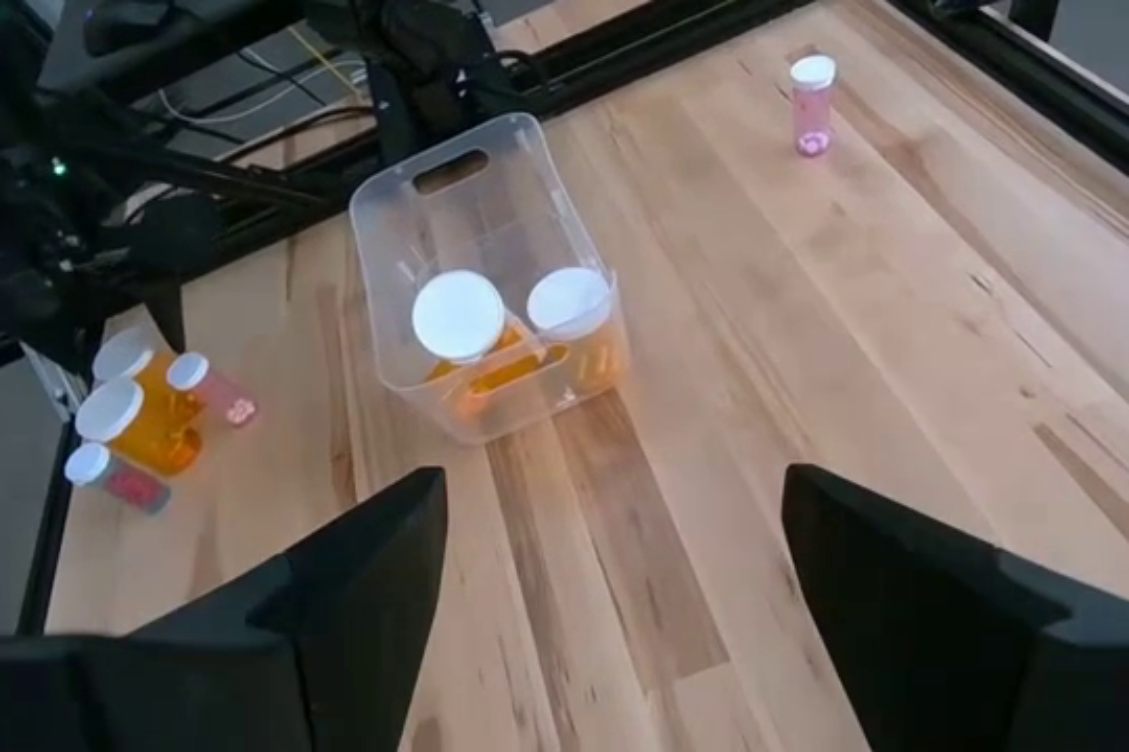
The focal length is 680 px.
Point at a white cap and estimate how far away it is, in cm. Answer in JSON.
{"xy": [458, 316], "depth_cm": 32.9}
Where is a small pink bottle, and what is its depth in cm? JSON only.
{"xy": [812, 69], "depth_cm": 43.2}
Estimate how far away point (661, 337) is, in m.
0.42
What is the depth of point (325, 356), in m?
0.50
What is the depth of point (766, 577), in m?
0.33
